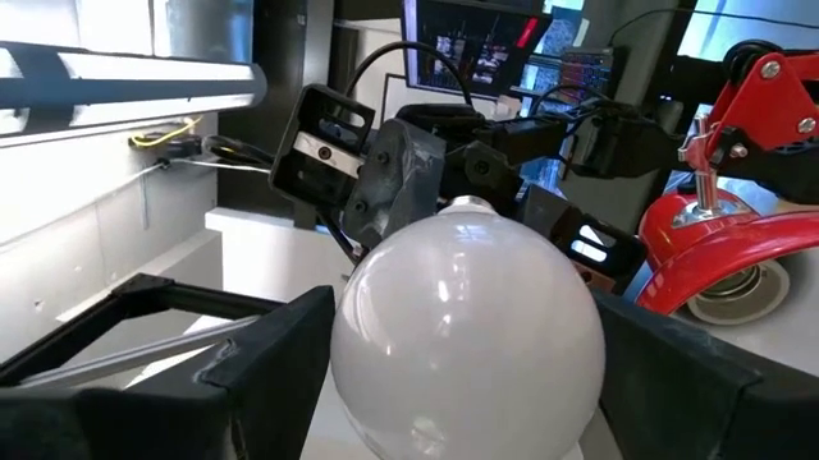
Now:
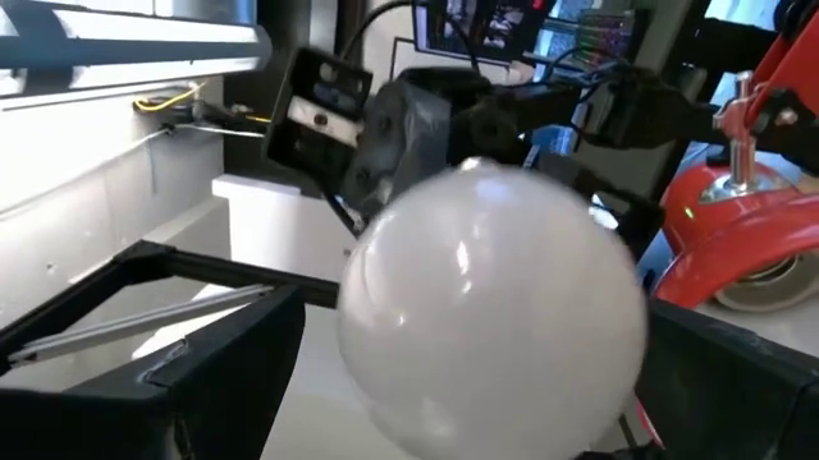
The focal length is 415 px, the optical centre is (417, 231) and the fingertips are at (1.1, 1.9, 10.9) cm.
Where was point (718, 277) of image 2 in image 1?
[686, 289]
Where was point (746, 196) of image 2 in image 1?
[712, 219]
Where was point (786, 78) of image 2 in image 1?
[735, 118]
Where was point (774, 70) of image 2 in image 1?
[725, 111]
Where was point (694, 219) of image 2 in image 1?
[667, 240]
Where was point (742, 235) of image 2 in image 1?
[707, 252]
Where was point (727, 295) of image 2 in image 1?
[701, 309]
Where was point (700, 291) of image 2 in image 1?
[671, 301]
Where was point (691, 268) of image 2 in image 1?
[665, 282]
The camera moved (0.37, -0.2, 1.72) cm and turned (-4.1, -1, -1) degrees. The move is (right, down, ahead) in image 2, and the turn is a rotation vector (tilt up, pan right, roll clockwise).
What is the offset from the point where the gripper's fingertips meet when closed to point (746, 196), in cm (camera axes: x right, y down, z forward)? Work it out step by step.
Match in image 1: (712, 219)
Lens distortion: small
Without the rotation = (712, 219) rotated by (4.1, 1, 1) degrees = (725, 194)
Disparity in x = 725 − 746 = -21 px
Pixels from centre = 725 − 417 = 308 px
Depth = (focal length × move right − pixels from centre × move ahead) ÷ disparity = (415 × 0.37 − 308 × 1.72) ÷ (-21) = (153.55 − 529.76) ÷ (-21) = -376.21 ÷ (-21) = 17.9 cm
Right of the camera ≈ 14.4 cm
Down from the camera ≈ -1.6 cm
Offset = (right, down, depth) − fingertips = (14.4, -1.6, 17.9) − (1.1, 1.9, 10.9) = (13.3, -3.5, 7.0) cm
Would the fingertips close on that exact spot? no
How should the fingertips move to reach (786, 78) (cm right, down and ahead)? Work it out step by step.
Match in image 1: (735, 118)
Lens distortion: small
Without the rotation = (735, 118) rotated by (4.1, 1, 1) degrees = (756, 89)
Disparity in x = 756 − 786 = -30 px
Pixels from centre = 756 − 417 = 339 px
Depth = (focal length × move right − pixels from centre × move ahead) ÷ disparity = (415 × 0.37 − 339 × 1.72) ÷ (-30) = (153.55 − 583.08) ÷ (-30) = -429.53 ÷ (-30) = 14.3 cm
Right of the camera = (x − centre x) × depth ÷ focal length = (786 − 417) × 14.3 ÷ 415 = 12.7 cm
Down from the camera = (y − centre y) × depth ÷ focal length = (78 − 231) × 14.3 ÷ 415 = -5.3 cm
Offset = (right, down, depth) − fingertips = (12.7, -5.3, 14.3) − (1.1, 1.9, 10.9) = (11.6, -7.2, 3.4) cm
Would the fingertips close on that exact spot? no
